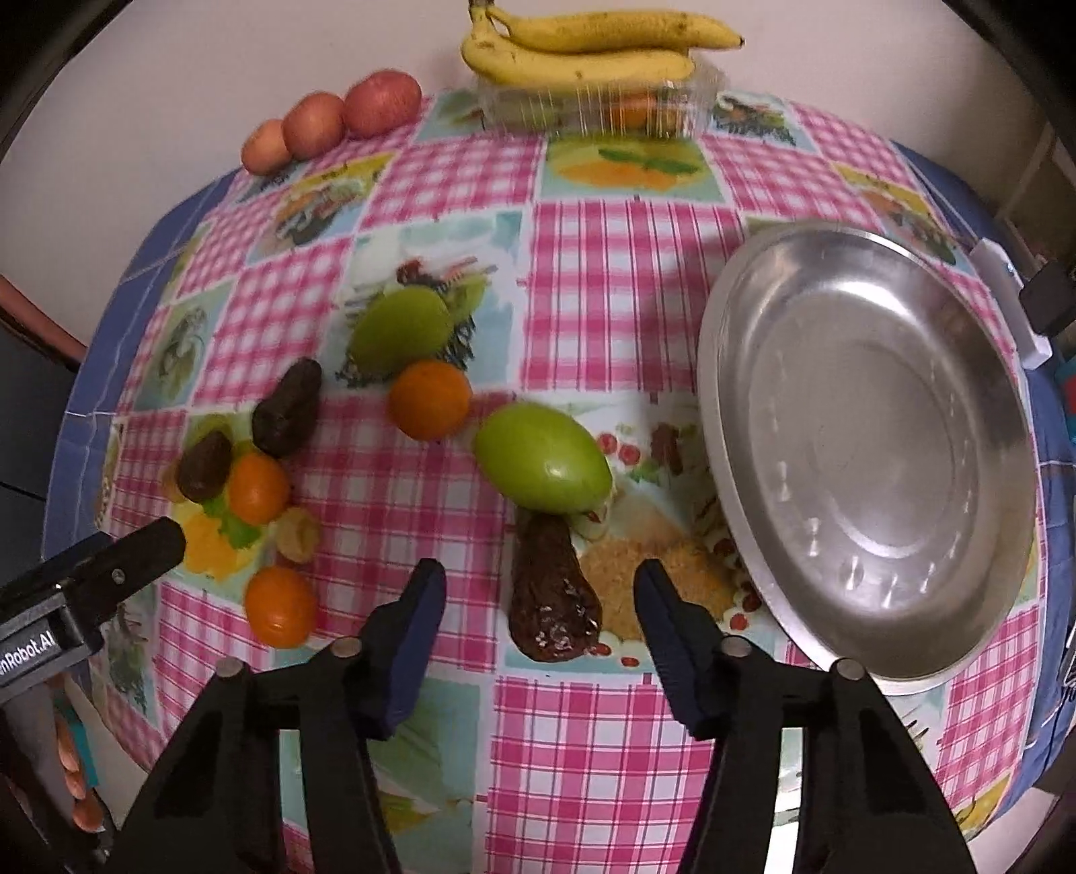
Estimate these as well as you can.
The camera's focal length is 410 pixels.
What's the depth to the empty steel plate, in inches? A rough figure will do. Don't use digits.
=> six inches
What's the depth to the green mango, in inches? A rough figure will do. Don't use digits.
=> six inches
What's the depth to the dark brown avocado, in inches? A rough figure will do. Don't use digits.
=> five inches
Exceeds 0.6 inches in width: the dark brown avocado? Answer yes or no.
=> yes
